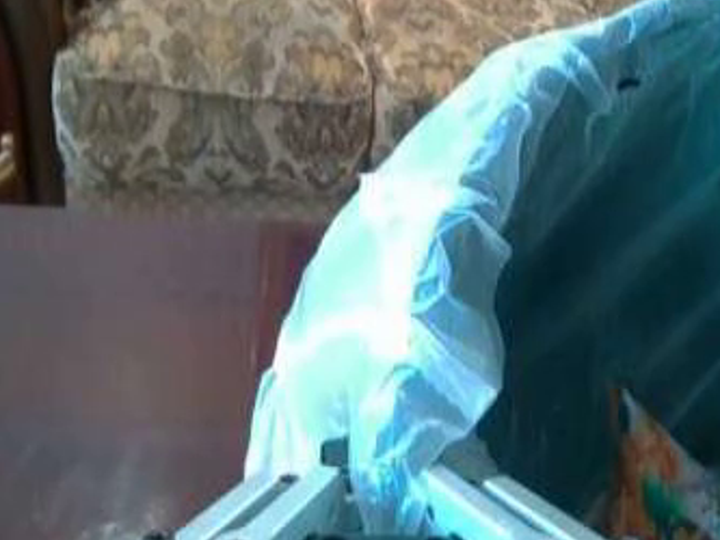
Q1. which of the spot at pixel (699, 163) and the translucent bag liner at (390, 325) does the camera see from farther away
A1. the spot at pixel (699, 163)

Q2. Checking: how far is the translucent bag liner at (390, 325) from the spot at pixel (375, 279)? No need to be exact.
A2. 16 millimeters

Q3. Between the spot at pixel (210, 186) and the spot at pixel (375, 279), what's closest to the camera?
A3. the spot at pixel (375, 279)

Q4. How do the spot at pixel (641, 342) and the spot at pixel (29, 27) compare, which is closer to the camera?
A4. the spot at pixel (641, 342)

Q5. What's the z-distance of the spot at pixel (474, 335) from the camera? No need to be exact.
A5. 184 millimeters

Q6. Looking at this photo, what's the depth of the spot at pixel (388, 76)? No need to be exact.
A6. 1187 millimeters

Q7. I want to know how far the spot at pixel (474, 335) is from the spot at pixel (29, 27). No need to be exact.
A7. 1091 millimeters

